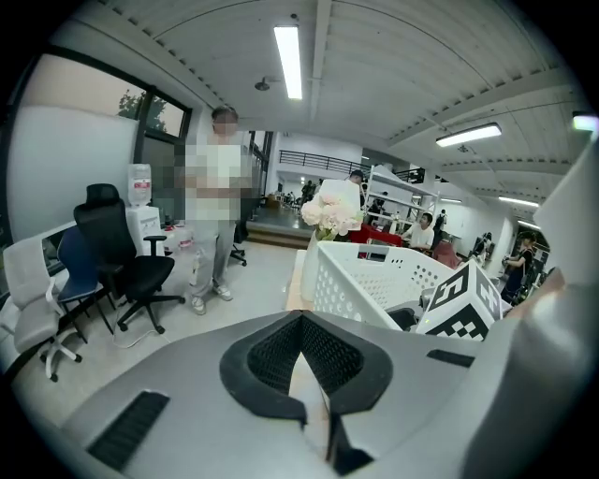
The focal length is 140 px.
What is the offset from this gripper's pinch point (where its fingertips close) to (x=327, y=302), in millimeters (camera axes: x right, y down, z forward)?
(30, 30, 73)

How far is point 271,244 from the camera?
298.8 centimetres

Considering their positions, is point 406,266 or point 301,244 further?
point 301,244

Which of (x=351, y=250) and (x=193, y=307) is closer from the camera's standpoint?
(x=351, y=250)

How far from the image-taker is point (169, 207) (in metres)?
1.997

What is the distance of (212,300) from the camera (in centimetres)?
124.3

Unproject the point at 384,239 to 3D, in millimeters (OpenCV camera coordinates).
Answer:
(1359, -27, 2069)

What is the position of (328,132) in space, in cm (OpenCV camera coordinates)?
(65.5, -250.4, 272.9)

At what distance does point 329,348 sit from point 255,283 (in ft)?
5.760

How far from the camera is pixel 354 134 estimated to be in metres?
2.690

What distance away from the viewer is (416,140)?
2127 mm

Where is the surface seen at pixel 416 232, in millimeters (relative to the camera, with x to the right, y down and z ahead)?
(2195, -172, 2195)

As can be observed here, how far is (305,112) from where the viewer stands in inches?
91.43

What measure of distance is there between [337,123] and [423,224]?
2.741 meters

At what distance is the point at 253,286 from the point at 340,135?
3522 mm

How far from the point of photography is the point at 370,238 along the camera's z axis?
207.3 centimetres

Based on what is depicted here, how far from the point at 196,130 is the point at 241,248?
230.9 cm

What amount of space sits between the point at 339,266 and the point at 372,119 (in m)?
3.373

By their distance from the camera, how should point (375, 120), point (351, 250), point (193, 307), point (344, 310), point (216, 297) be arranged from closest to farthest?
point (344, 310), point (351, 250), point (193, 307), point (216, 297), point (375, 120)

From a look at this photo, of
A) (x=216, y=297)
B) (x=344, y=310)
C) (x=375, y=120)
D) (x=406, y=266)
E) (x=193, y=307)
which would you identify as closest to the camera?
(x=344, y=310)

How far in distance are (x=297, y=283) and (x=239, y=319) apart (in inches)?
40.08

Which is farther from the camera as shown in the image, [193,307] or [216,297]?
[216,297]

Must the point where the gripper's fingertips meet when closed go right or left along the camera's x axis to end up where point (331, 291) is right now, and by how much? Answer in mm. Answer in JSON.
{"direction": "right", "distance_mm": 32}

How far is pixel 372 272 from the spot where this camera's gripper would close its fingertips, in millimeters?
210

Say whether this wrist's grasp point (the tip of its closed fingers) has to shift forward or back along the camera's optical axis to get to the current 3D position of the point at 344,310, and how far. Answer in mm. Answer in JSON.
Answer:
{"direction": "forward", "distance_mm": 25}

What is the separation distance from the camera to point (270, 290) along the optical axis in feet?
5.256

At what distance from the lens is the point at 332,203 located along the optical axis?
0.981 ft
